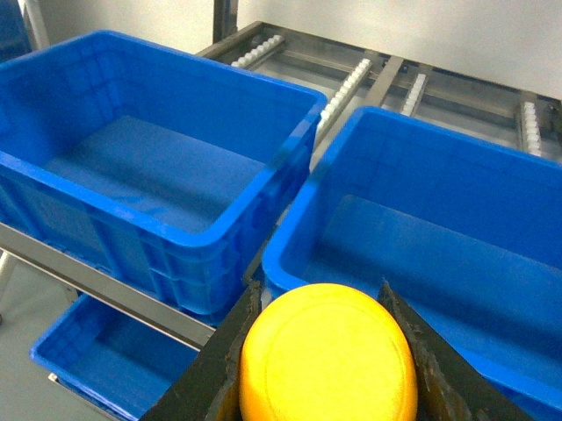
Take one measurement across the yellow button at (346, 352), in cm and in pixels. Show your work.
Actual size ≈ 3.5 cm
Opposite edges: (241, 352), (410, 352)
Size in pixels = 410 - 241 = 169 px
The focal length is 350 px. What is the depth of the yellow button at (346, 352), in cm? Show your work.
Distance from the camera = focal length · actual size / size in pixels = 350 · 3.5 / 169 = 7.2 cm
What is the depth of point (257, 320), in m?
0.078
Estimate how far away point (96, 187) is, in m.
0.564
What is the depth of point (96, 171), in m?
0.588
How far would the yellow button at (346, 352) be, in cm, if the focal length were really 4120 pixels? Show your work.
Distance from the camera = focal length · actual size / size in pixels = 4120 · 3.5 / 169 = 85.3 cm
